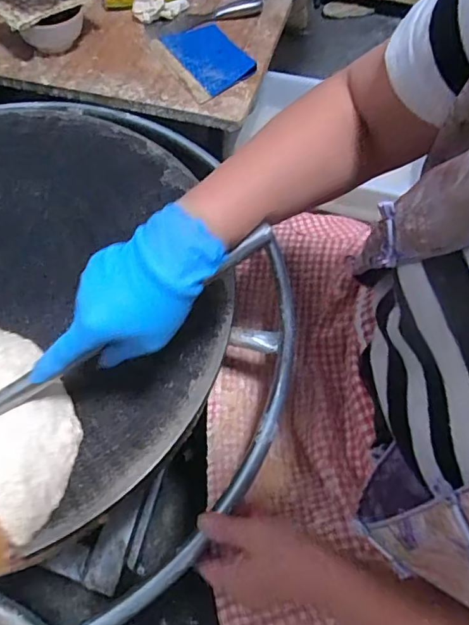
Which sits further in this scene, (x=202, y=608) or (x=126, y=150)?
(x=126, y=150)

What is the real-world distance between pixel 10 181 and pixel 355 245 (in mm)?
448

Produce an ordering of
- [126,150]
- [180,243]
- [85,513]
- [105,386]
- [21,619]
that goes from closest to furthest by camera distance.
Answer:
[180,243]
[85,513]
[105,386]
[21,619]
[126,150]

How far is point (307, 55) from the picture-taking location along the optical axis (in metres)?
1.950

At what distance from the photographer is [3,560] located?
0.363 m

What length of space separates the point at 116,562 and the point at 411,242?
510mm

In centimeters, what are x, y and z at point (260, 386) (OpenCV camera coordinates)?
(2.8, 9.0, 62.2)

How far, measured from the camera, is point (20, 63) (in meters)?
0.745

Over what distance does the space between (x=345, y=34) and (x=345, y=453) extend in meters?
1.936

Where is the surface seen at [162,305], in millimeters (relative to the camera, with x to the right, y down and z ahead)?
(-50, -5, 331)

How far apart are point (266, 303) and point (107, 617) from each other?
38.8 cm

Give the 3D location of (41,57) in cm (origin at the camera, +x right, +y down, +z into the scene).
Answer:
(-32.9, -43.5, 75.9)

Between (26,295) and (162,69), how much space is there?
0.470m

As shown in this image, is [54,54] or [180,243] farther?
[54,54]

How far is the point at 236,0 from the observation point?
88.2 cm

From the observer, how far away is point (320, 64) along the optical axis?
196.3 cm

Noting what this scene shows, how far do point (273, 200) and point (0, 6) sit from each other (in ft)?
2.275

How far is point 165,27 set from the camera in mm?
827

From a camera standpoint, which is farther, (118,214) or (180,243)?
(118,214)

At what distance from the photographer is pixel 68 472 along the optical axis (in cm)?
40.8

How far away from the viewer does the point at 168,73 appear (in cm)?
75.5

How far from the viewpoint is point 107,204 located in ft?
1.942

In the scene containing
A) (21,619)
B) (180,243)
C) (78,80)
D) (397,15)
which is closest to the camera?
(180,243)
